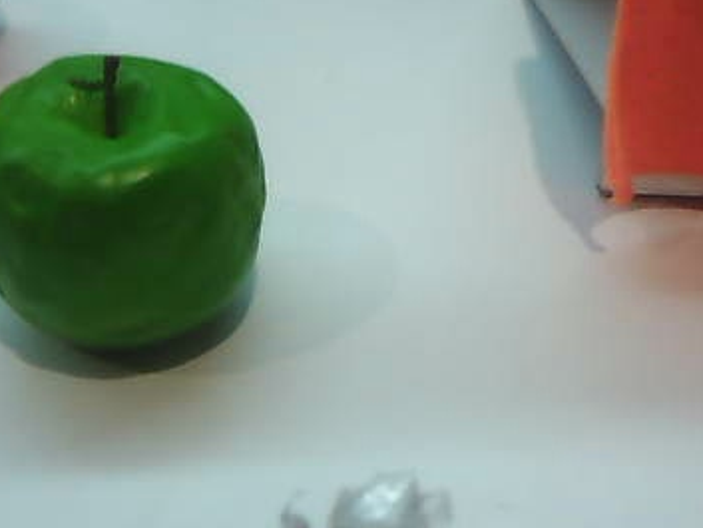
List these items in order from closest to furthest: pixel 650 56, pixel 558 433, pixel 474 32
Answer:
pixel 558 433 → pixel 650 56 → pixel 474 32

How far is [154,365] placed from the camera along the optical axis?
10.56 inches

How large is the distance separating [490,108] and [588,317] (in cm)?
12.8

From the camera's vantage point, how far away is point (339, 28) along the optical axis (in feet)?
1.414

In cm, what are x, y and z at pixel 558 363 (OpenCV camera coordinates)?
(6.4, 3.1, 27.7)

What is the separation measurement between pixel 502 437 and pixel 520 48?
9.24 inches

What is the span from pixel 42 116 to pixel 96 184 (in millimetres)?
28

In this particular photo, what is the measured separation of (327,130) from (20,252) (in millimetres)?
160

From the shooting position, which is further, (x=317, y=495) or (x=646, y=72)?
(x=646, y=72)

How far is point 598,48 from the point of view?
39.1cm

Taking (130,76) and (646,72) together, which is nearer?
(130,76)

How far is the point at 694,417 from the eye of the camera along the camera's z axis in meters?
0.264

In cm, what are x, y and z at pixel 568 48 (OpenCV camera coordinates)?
(9.7, -9.6, 39.4)

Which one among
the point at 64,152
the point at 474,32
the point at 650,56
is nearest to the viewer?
the point at 64,152

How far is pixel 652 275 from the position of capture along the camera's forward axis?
311mm

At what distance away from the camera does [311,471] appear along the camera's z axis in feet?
0.801

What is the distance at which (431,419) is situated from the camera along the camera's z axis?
259 mm

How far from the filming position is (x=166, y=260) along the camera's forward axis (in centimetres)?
23.6

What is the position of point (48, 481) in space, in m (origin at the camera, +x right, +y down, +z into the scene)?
(-0.076, 0.055, 0.239)

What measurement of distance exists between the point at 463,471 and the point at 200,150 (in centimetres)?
11.0

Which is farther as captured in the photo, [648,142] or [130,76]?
[648,142]

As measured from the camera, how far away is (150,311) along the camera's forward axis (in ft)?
0.801

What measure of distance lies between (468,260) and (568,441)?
7.9 centimetres
